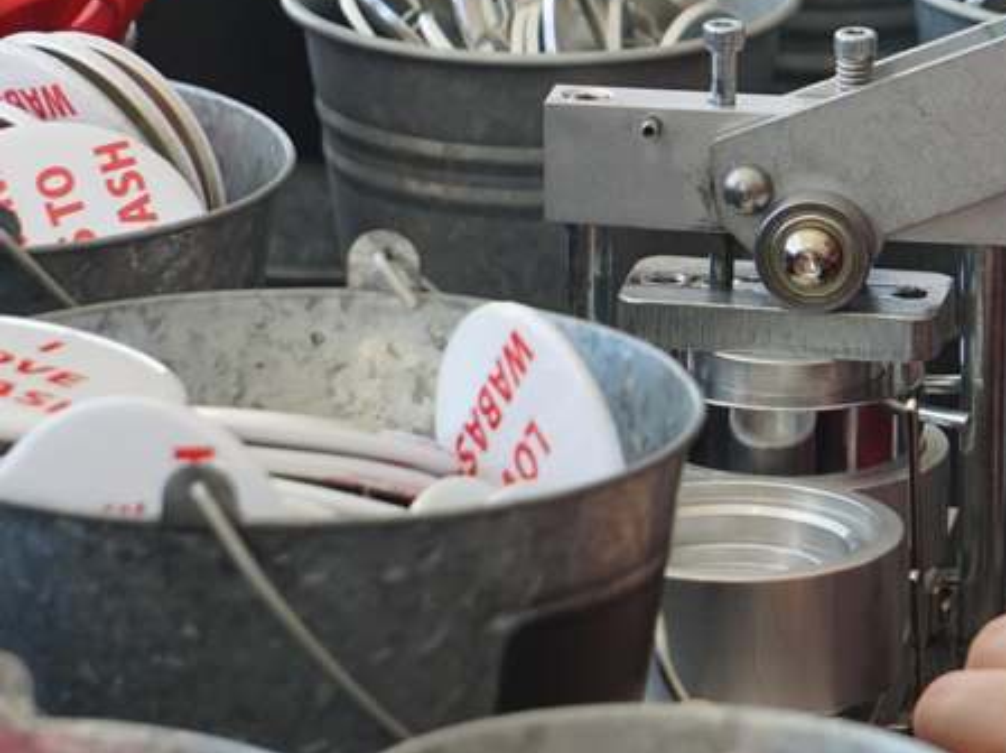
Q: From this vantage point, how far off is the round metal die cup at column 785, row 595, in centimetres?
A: 109.8
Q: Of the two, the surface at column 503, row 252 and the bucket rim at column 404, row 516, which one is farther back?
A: surface at column 503, row 252
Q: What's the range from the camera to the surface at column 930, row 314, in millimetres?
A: 1158
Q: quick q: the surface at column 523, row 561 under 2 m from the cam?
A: Yes.
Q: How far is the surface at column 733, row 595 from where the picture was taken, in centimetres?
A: 109.8
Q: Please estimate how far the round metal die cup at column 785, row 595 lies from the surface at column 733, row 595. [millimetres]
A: 13
